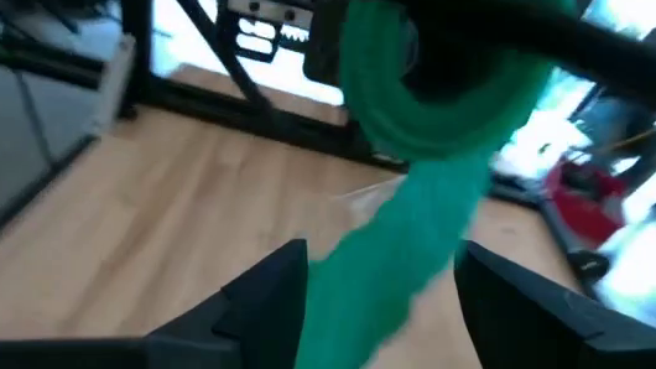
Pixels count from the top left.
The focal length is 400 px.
> Tell me if the point at (x=215, y=78) is beyond 2000 mm from the camera. Return a boolean.
False
> Estimate how far from the lens the point at (x=600, y=123) is. No need to be exact. Use a full sentence.
The point at (x=600, y=123) lies at roughly 2656 mm from the camera.
> Give me the depth of the point at (x=316, y=103). No need to be exact. Use a full sentence.
The point at (x=316, y=103) has a depth from the camera of 807 mm.
> How much distance separates the camera from the point at (x=557, y=259)? No need to be exact. Use a full sentence.
The point at (x=557, y=259) appears at a camera distance of 639 mm.
> Which would the camera see as farther away: the point at (x=135, y=261) or the point at (x=261, y=302)? Use a full sentence.
In this photo, of the point at (x=135, y=261) and the point at (x=261, y=302), the more distant one is the point at (x=135, y=261).
> How far is the point at (x=135, y=261) located from the point at (x=215, y=78)? No need to be exact. Use a full sentence.
The actual distance between the point at (x=135, y=261) and the point at (x=215, y=78) is close to 445 mm.
